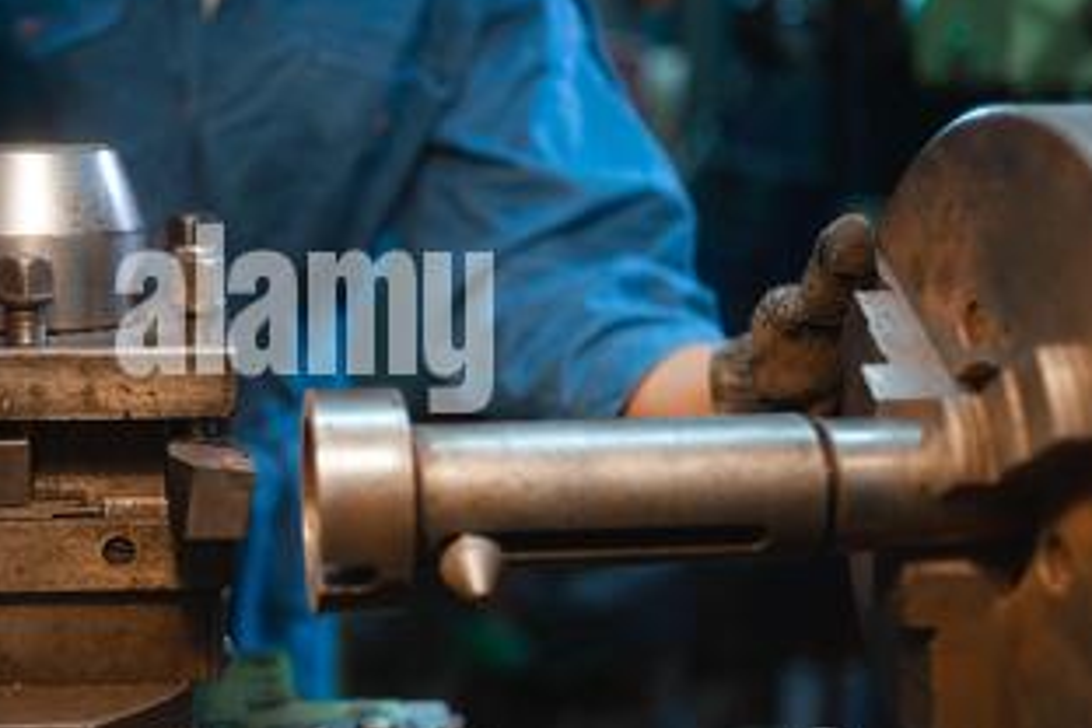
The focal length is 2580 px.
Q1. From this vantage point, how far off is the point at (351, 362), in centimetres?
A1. Estimated at 161 centimetres.

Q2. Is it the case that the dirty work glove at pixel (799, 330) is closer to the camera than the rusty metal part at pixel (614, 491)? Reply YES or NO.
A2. NO

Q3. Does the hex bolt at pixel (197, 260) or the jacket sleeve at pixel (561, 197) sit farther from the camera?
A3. I think the jacket sleeve.

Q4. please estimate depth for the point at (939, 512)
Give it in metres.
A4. Close to 0.92 metres.

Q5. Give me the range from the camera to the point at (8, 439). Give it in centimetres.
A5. Somewhere near 102 centimetres.

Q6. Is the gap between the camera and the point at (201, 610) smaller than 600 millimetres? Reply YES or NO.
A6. NO

